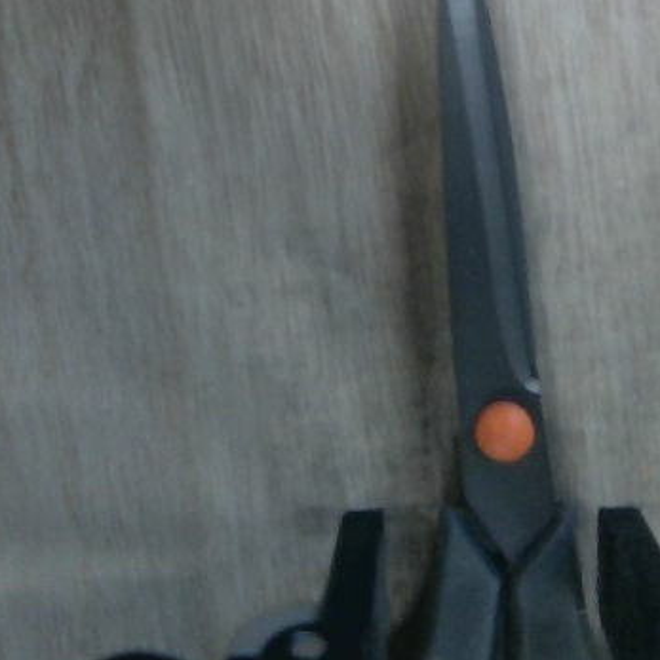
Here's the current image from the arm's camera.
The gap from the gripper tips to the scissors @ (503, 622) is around 0.012 m.
